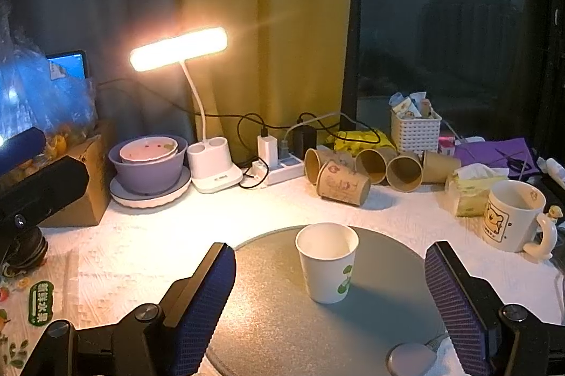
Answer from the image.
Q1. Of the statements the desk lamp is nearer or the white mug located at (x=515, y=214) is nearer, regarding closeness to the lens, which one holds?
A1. the white mug is nearer

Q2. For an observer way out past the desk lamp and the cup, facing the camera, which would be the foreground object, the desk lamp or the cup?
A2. the desk lamp

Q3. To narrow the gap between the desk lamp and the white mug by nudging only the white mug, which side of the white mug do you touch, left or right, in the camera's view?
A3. right

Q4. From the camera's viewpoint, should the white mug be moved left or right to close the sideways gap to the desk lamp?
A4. left

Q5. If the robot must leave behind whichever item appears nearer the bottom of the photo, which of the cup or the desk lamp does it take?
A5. the desk lamp

